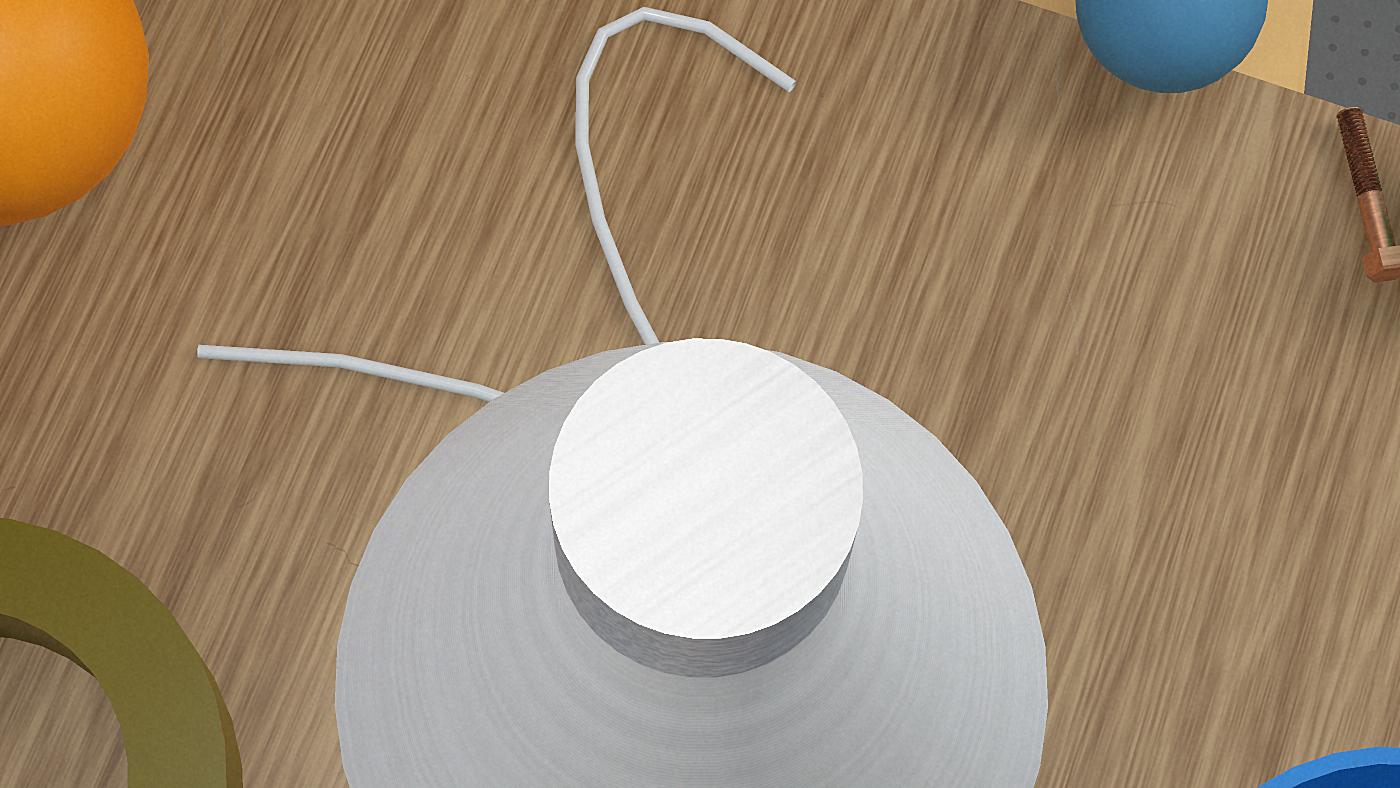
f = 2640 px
depth from camera for the bolt located at (1369, 198)
(in mm) Format: JSON
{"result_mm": 595}
depth from camera for the point at (121, 694)
(in mm) Format: JSON
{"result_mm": 535}
depth from camera for the point at (862, 66)
(in mm) Format: JSON
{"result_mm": 612}
depth from camera for the bottle located at (691, 593)
(in mm) Format: JSON
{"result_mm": 248}
